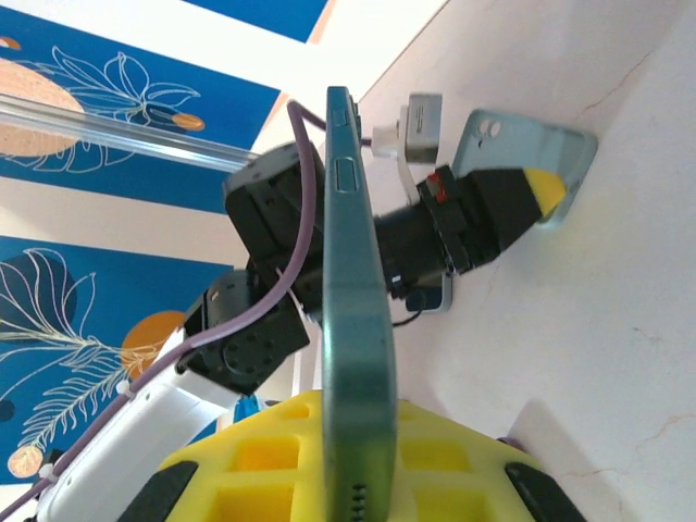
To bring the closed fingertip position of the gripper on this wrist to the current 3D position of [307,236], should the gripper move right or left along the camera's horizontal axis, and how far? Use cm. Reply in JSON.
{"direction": "left", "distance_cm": 2.5}

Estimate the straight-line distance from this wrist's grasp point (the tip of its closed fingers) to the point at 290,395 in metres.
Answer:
0.844

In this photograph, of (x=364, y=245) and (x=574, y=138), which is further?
(x=574, y=138)

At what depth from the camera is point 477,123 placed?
41.3 centimetres

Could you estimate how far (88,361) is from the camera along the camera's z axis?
77.5 centimetres

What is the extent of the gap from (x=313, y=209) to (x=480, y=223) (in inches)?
4.68

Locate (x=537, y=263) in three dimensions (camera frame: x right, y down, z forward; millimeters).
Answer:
(149, 2, 331)

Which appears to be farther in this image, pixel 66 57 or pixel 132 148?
pixel 132 148

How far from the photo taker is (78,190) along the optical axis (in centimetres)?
81.7

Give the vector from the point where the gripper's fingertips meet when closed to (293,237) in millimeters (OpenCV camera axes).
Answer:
(-35, -49, 181)

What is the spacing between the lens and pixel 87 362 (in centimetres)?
77.4

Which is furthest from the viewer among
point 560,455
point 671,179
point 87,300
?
point 87,300

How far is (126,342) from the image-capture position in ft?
2.642

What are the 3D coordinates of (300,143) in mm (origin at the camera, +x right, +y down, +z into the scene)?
(-27, -71, 255)

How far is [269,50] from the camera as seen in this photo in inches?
24.43

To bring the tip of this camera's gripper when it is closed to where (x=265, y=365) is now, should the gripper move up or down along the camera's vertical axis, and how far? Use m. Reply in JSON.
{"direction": "down", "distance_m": 0.038}

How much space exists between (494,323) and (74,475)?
1.131 ft

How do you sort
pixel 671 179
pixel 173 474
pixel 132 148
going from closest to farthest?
pixel 173 474 < pixel 671 179 < pixel 132 148

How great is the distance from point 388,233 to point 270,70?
18.98 inches

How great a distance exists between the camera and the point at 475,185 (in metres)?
0.293

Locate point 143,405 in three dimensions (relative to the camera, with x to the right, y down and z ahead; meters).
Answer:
(-0.143, 0.101, 0.299)

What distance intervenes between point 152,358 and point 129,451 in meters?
0.558

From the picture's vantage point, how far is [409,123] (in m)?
0.300

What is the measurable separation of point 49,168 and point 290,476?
37.38 inches

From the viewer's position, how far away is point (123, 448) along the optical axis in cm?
30.4

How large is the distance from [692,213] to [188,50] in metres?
0.645
